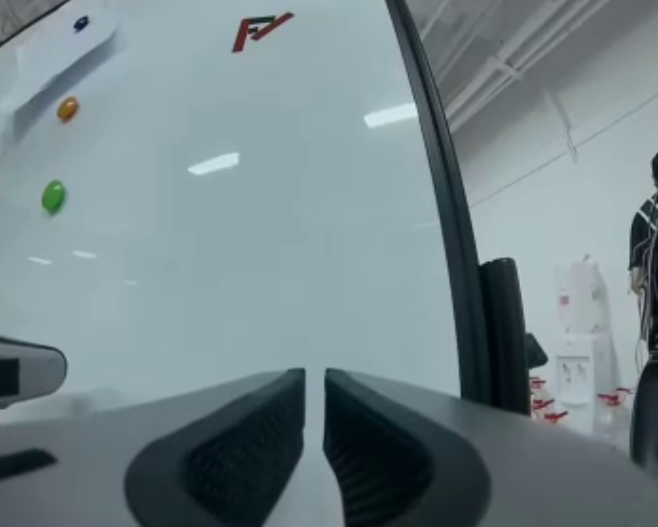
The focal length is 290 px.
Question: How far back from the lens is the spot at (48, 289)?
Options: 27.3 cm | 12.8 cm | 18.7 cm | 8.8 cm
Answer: 18.7 cm

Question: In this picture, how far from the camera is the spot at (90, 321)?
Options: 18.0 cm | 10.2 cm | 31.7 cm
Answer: 18.0 cm

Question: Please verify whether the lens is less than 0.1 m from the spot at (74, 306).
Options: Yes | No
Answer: No

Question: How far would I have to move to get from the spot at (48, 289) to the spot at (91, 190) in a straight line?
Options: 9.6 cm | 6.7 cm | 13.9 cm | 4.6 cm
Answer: 9.6 cm

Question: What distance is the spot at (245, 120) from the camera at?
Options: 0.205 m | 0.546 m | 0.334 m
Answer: 0.205 m

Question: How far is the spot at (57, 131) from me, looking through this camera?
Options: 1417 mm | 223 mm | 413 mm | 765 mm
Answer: 223 mm

